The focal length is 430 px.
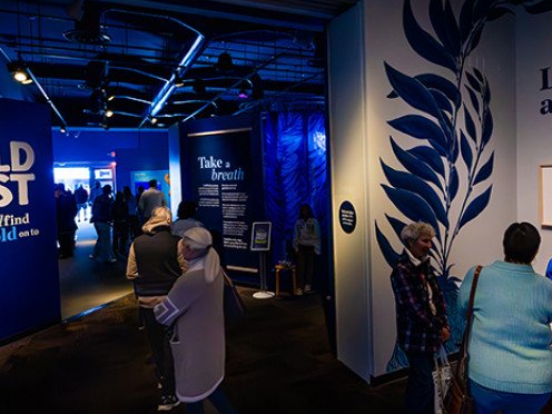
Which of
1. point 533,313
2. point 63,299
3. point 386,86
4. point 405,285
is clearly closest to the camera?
point 533,313

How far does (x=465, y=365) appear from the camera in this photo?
244 cm

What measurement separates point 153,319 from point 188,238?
1500 mm

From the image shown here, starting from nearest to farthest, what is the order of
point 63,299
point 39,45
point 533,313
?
point 533,313 < point 63,299 < point 39,45

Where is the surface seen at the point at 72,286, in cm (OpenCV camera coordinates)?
(-389, 155, 852)

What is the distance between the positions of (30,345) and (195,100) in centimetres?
938

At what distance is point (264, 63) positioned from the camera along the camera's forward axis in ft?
33.7

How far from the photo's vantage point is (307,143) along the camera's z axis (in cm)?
854

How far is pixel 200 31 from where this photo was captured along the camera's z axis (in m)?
6.40

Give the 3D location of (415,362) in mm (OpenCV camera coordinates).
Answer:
(971, 1078, 2915)

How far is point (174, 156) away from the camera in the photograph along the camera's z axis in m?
10.3

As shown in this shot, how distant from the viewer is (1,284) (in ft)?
17.7

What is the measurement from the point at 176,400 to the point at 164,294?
932 mm

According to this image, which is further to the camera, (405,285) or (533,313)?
(405,285)

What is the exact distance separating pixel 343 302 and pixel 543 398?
7.92 ft

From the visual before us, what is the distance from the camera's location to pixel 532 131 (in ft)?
14.9

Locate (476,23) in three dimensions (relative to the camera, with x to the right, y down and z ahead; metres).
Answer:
(2.08, -1.88, 4.43)

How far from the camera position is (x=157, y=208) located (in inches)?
159

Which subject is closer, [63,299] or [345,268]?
[345,268]

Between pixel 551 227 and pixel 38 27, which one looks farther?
pixel 38 27

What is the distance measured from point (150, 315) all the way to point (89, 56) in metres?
8.21

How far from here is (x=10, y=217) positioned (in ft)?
18.2

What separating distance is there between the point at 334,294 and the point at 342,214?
2.85ft
